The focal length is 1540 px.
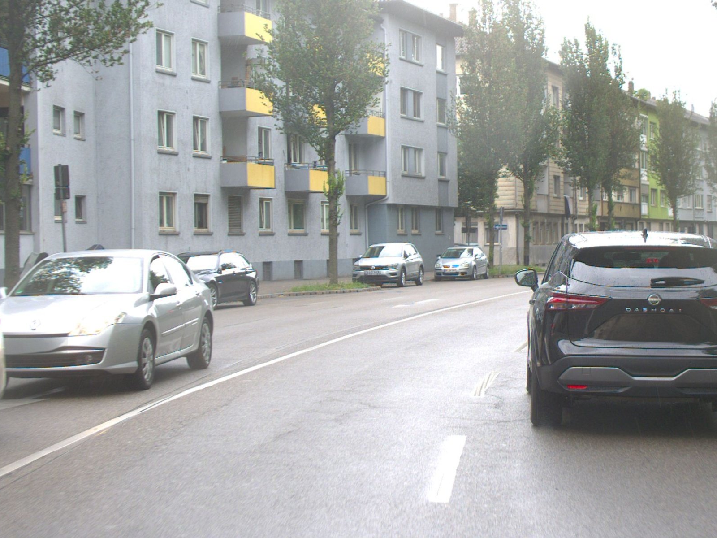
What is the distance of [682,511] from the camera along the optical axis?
29.9 feet

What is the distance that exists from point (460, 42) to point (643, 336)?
68.4 meters

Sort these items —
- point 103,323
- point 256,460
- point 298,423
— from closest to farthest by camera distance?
point 256,460 → point 298,423 → point 103,323

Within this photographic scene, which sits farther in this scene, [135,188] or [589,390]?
[135,188]

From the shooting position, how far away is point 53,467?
34.7 ft

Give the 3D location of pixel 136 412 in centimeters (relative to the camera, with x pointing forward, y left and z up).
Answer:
(1399, 203, -130)

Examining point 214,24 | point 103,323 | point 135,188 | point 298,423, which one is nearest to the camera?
point 298,423

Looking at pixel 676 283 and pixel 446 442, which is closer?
pixel 676 283

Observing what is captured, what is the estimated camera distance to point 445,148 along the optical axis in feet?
248

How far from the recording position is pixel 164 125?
50.8m

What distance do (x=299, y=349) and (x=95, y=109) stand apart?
2827cm

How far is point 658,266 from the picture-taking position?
11291mm

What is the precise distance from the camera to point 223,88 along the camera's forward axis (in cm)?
5512

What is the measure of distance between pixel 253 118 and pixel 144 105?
840 centimetres

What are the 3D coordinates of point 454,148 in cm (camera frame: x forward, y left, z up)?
(7734, -485, 601)

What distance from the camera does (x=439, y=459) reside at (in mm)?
11108

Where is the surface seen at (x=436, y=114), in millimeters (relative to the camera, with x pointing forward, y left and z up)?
(74634, -3770, 7447)

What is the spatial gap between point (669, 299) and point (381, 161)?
195 ft

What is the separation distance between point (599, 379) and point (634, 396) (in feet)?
0.91

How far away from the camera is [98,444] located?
1191 centimetres

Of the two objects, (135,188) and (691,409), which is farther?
(135,188)

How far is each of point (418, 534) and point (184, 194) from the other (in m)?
45.0

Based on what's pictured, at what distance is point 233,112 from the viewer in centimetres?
5582
